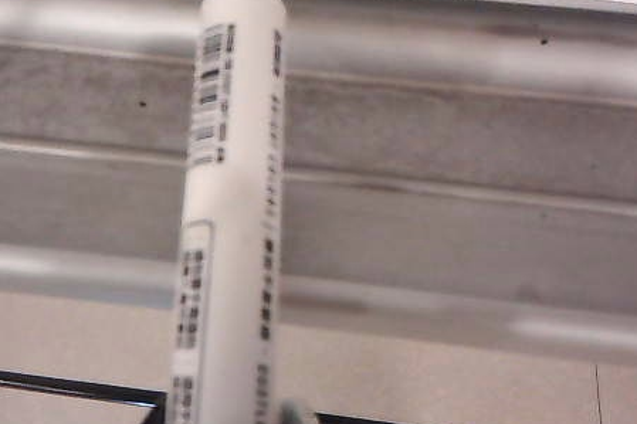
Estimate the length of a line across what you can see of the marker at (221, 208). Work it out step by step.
True size ≈ 1.5 cm
Edge pixels: (181, 207), (281, 211)
Size in the image = √((281 − 181)² + (211 − 207)²) = 100 px
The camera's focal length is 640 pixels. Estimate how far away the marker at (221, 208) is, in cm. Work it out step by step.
Depth = focal length × true size / size in the image = 640 × 1.5 / 100 = 9.6 cm
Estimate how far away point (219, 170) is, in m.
0.094
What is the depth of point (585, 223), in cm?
11.8
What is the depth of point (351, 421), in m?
0.917
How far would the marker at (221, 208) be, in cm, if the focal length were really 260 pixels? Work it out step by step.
Depth = focal length × true size / size in the image = 260 × 1.5 / 100 = 3.9 cm
